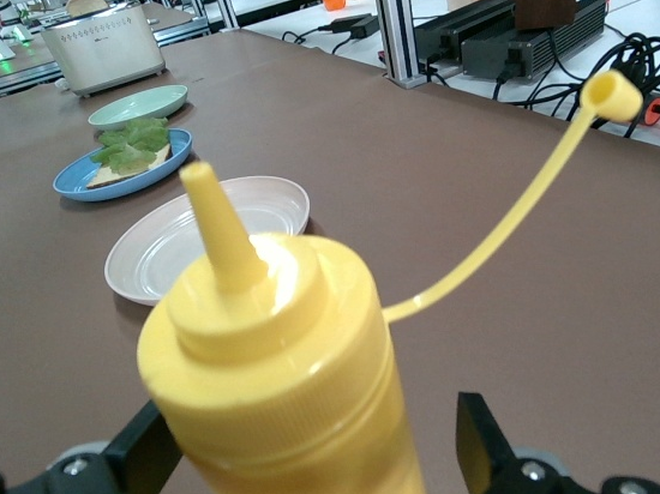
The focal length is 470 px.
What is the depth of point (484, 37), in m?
0.698
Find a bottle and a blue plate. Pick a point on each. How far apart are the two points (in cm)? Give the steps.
Bottle: at (265, 357), depth ≈ 9.5 cm
Blue plate: at (71, 182), depth ≈ 64.7 cm
Offset in the image plane ≈ 39.3 cm
Depth offset = 64.7 - 9.5 = 55.2 cm
Distance = sqrt(offset in the image plane^2 + depth offset^2) = sqrt(39.3^2 + 55.2^2) = 67.8 cm
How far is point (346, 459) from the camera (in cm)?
10.7
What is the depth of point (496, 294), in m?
0.329
